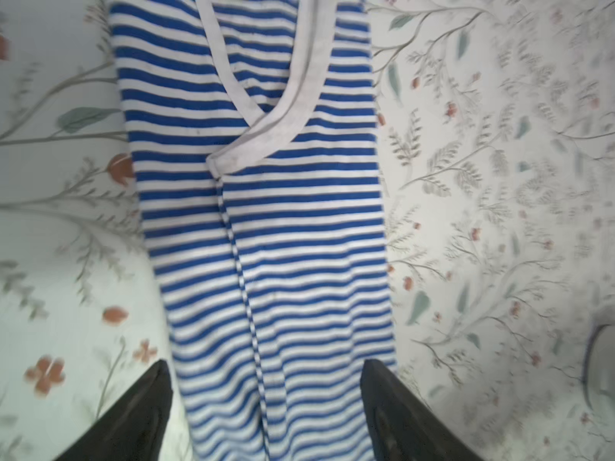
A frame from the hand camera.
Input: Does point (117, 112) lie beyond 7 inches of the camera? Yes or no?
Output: no
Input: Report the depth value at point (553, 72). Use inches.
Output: approx. 12.4 inches
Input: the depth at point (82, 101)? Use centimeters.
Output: approx. 11.3 centimeters
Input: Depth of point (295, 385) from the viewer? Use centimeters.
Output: approx. 17.4 centimeters
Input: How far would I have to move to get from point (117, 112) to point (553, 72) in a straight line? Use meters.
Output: approx. 0.420 meters
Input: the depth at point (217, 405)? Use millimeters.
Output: approx. 149 millimeters
